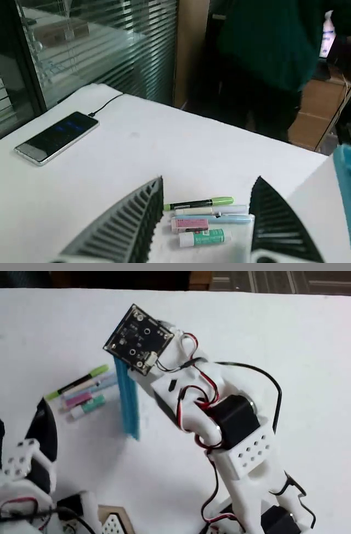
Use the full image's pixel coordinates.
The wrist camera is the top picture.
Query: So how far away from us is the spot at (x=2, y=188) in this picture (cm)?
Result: 43.4 centimetres.
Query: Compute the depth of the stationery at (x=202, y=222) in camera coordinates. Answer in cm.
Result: 39.4 centimetres.
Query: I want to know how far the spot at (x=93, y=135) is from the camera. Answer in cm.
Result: 57.4 centimetres.
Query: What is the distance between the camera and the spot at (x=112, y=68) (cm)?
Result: 89.5 centimetres.
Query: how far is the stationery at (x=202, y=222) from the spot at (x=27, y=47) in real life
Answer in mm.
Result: 545 millimetres.
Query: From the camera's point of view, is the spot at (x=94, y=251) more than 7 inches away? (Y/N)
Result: N.
